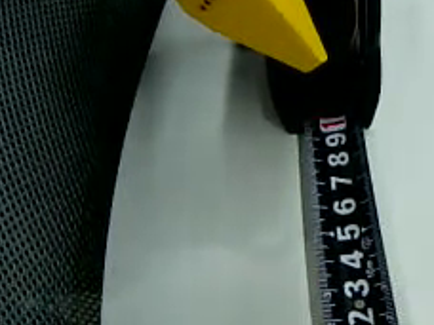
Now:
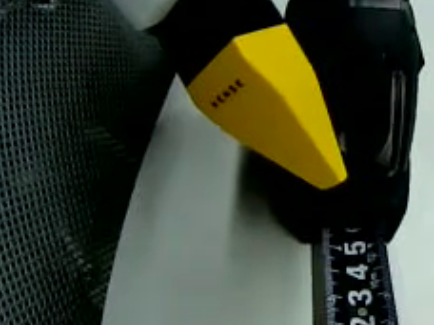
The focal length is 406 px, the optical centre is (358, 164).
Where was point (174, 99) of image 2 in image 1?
[164, 27]
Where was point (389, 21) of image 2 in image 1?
out of view
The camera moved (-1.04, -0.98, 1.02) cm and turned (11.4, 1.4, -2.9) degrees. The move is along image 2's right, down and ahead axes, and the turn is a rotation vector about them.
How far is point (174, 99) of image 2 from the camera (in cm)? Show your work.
Match in image 1: (164, 27)
Lens distortion: too large to triangulate
Estimated depth ≈ 21.1 cm
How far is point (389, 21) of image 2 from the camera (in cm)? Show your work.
Match in image 1: out of view, so can't triangulate
Estimated depth ≈ 11.7 cm
